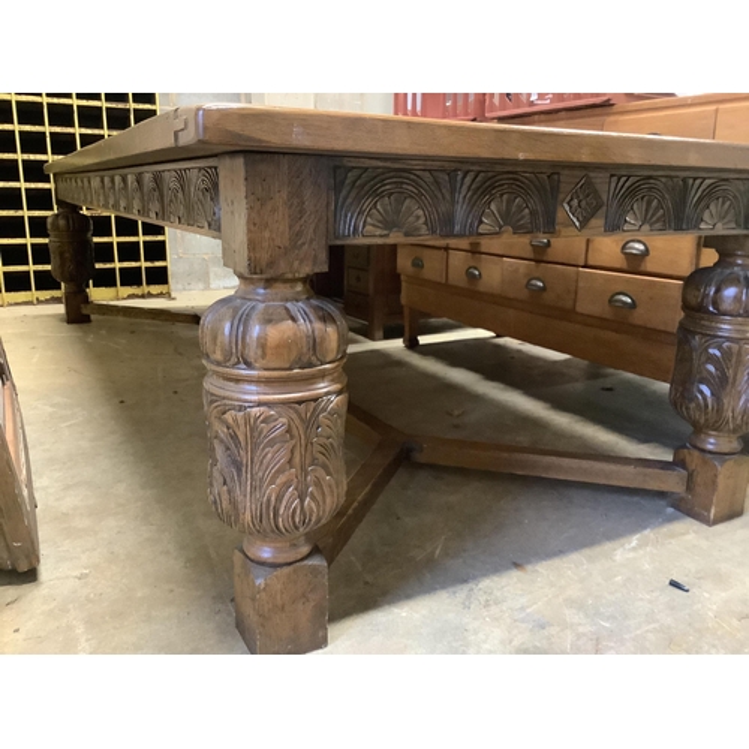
Input: What's the depth of point (303, 165) in this frame? Round it.
Output: ~1.4m
Input: What's the depth of point (679, 602) in this frame? Round it.
Output: ~1.7m
Input: What's the depth of the bulbous carved table leg seen at (276, 450) in this frame? Round it.
Output: ~1.5m
Input: What's the depth of the square leg foot block seen at (282, 604) in this frame? Round it.
Output: ~1.6m
Input: What's the depth of point (541, 173) in this frame? Round it.
Output: ~1.6m
